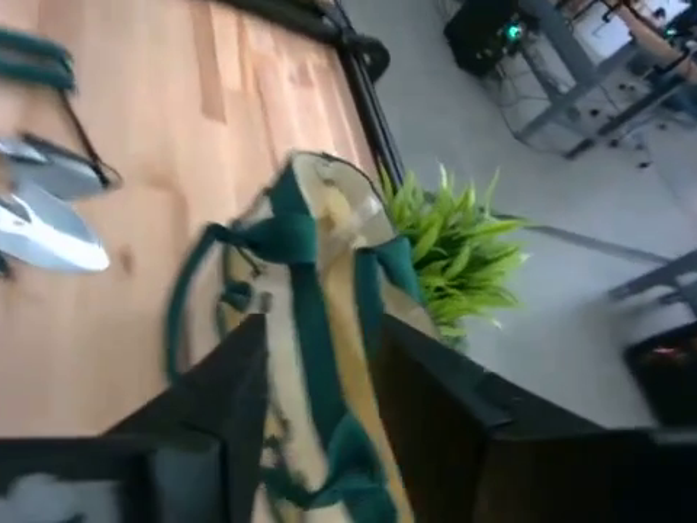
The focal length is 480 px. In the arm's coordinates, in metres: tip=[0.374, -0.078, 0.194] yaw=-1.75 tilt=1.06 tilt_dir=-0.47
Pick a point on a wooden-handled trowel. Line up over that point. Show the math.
Wooden-handled trowel: at (39, 231)
Spot straight below the gripper: (134, 488)
Offset right in the image ~ -0.088 m
Offset up in the image ~ 0.139 m
Image right, in the arm's axes = (cos(yaw), sin(yaw)) = (cos(-1.75), sin(-1.75)) = (-0.178, -0.984)
Image up, in the arm's axes = (-sin(yaw), cos(yaw)) = (0.984, -0.178)
Move = offset right * image right + offset up * image up = -0.088 * (-0.178, -0.984) + 0.139 * (0.984, -0.178) = (0.152, 0.062) m
Target = tip + move = (0.374, -0.078) + (0.152, 0.062) = (0.526, -0.016) m
Distance to move = sqrt(0.152**2 + 0.062**2) = 0.164 m
Lined up already (within 0.02 m)? 0.164 >= 0.02, so no
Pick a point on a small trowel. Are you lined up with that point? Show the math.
Small trowel: at (51, 166)
Spot straight below the gripper: (134, 488)
Offset right in the image ~ -0.096 m
Offset up in the image ~ 0.194 m
Image right, in the arm's axes = (cos(yaw), sin(yaw)) = (cos(-1.75), sin(-1.75)) = (-0.178, -0.984)
Image up, in the arm's axes = (-sin(yaw), cos(yaw)) = (0.984, -0.178)
Move = offset right * image right + offset up * image up = -0.096 * (-0.178, -0.984) + 0.194 * (0.984, -0.178) = (0.208, 0.060) m
Target = tip + move = (0.374, -0.078) + (0.208, 0.060) = (0.582, -0.018) m
Distance to move = sqrt(0.208**2 + 0.060**2) = 0.216 m
Lined up (within 0.02 m)? 0.216 >= 0.02, so no
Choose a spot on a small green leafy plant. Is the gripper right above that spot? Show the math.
Small green leafy plant: at (465, 259)
Spot straight below the gripper: (134, 488)
Offset right in the image ~ 0.149 m
Offset up in the image ~ 0.119 m
Image right, in the arm's axes = (cos(yaw), sin(yaw)) = (cos(-1.75), sin(-1.75)) = (-0.178, -0.984)
Image up, in the arm's axes = (-sin(yaw), cos(yaw)) = (0.984, -0.178)
Move = offset right * image right + offset up * image up = 0.149 * (-0.178, -0.984) + 0.119 * (0.984, -0.178) = (0.091, -0.168) m
Target = tip + move = (0.374, -0.078) + (0.091, -0.168) = (0.465, -0.246) m
Distance to move = sqrt(0.091**2 + (-0.168)**2) = 0.191 m
Lined up (within 0.02 m)? 0.191 >= 0.02, so no
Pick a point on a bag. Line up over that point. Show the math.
Bag: at (317, 270)
Spot straight below the gripper: (134, 488)
Offset right in the image ~ 0.036 m
Offset up in the image ~ 0.067 m
Image right, in the arm's axes = (cos(yaw), sin(yaw)) = (cos(-1.75), sin(-1.75)) = (-0.178, -0.984)
Image up, in the arm's axes = (-sin(yaw), cos(yaw)) = (0.984, -0.178)
Move = offset right * image right + offset up * image up = 0.036 * (-0.178, -0.984) + 0.067 * (0.984, -0.178) = (0.060, -0.047) m
Target = tip + move = (0.374, -0.078) + (0.060, -0.047) = (0.434, -0.125) m
Distance to move = sqrt(0.060**2 + (-0.047)**2) = 0.076 m
Lined up already (within 0.02 m)? 0.076 >= 0.02, so no
